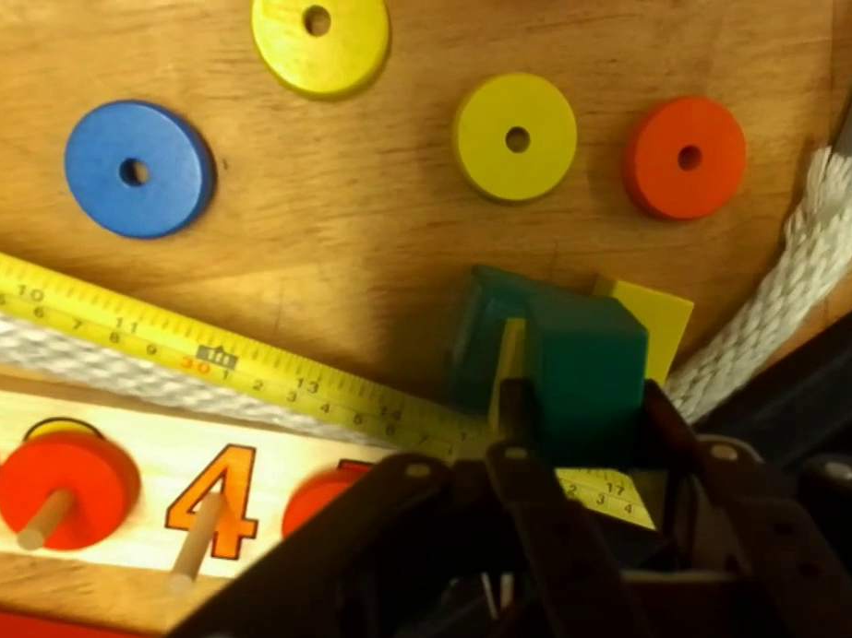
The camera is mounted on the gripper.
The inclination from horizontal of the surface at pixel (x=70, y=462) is 4 deg.
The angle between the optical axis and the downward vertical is 15 deg.
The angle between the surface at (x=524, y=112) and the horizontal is 0 deg.
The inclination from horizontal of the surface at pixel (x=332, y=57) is 1 deg.
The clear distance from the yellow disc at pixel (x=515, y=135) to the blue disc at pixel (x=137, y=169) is 6.8 cm.
